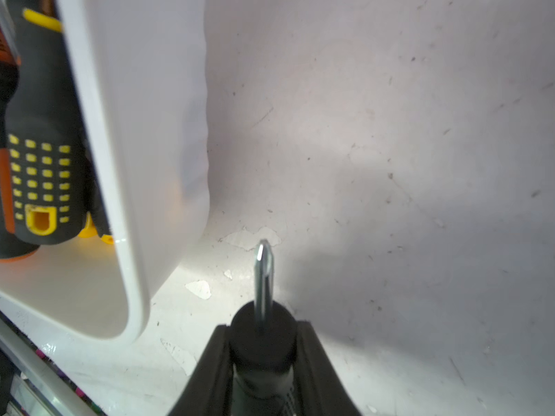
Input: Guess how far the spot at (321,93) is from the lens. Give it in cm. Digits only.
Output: 11.6
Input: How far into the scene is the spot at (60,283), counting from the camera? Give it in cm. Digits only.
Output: 11.2
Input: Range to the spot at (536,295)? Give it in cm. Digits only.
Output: 9.9
